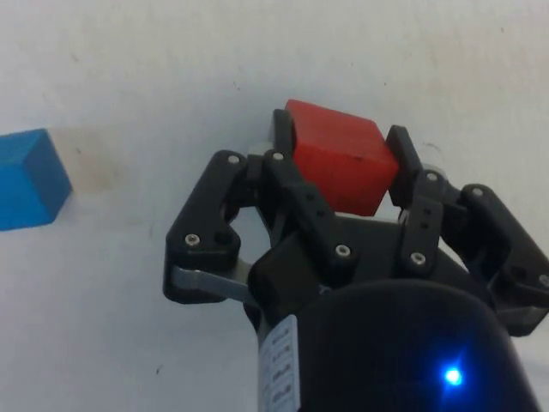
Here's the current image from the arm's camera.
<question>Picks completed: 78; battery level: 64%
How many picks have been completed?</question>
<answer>78 picks have been completed.</answer>
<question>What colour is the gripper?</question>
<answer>The gripper is mostly black.</answer>
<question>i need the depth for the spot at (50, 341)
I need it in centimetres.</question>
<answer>about 49.4 cm</answer>
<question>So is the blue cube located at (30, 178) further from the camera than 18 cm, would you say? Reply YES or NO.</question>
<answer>YES</answer>
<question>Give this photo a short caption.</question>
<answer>Robot gripper at work with coloured blocks</answer>
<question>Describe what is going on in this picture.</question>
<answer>A black robotic gripper has its fingers on either side of a red block above a pale surface. A blue block sits off to the left, partly cut off by the edge of the picture. A blue light is glowing on the gripper's body.</answer>
